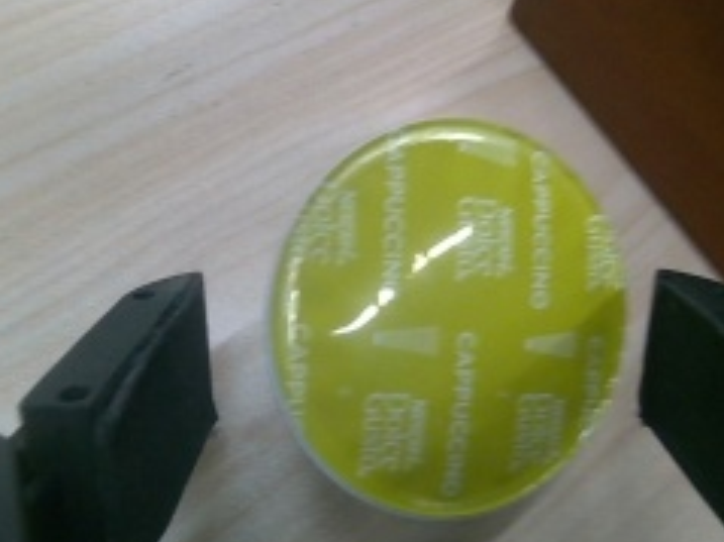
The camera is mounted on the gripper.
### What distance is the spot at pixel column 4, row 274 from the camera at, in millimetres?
121

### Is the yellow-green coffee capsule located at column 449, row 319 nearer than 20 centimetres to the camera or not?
yes

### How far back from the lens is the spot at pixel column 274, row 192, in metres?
0.133

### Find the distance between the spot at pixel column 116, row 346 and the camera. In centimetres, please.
7.5

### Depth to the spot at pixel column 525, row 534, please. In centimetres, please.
11.6

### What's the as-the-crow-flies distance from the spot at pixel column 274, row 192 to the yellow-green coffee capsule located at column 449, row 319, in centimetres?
5.9

